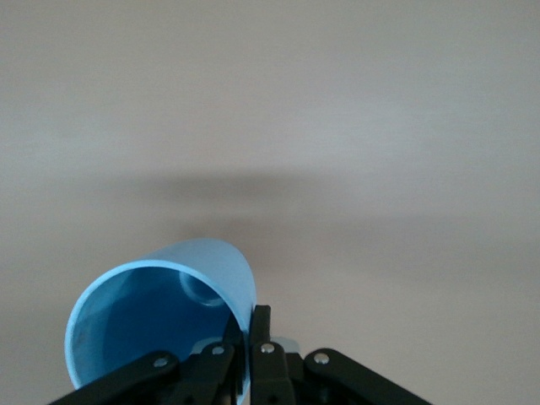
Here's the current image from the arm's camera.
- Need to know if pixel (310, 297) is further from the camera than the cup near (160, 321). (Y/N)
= Y
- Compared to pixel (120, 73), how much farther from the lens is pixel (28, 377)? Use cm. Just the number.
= 6.7
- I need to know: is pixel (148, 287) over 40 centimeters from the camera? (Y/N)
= N
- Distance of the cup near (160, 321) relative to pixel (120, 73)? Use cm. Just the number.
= 29.0
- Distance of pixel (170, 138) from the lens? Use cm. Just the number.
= 36.8
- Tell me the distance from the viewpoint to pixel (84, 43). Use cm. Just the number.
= 36.2
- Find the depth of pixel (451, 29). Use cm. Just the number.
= 32.8
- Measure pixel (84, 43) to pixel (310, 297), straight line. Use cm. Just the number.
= 38.6
